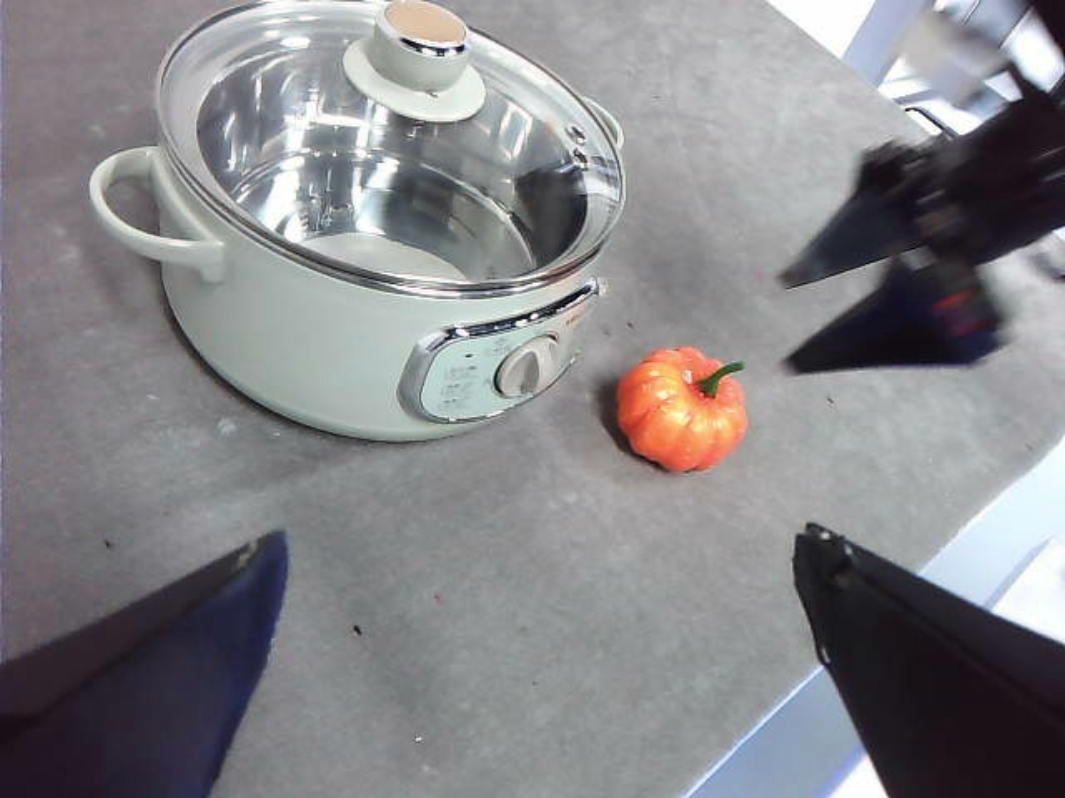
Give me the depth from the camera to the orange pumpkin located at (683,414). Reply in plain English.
The camera is separated from the orange pumpkin located at (683,414) by 462 millimeters.
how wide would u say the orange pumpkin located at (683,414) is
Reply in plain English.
The width of the orange pumpkin located at (683,414) is 81 millimeters.
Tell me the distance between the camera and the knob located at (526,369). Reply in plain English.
Measured from the camera, the knob located at (526,369) is 409 millimeters away.
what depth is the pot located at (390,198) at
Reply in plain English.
The z-distance from the camera to the pot located at (390,198) is 498 millimeters.
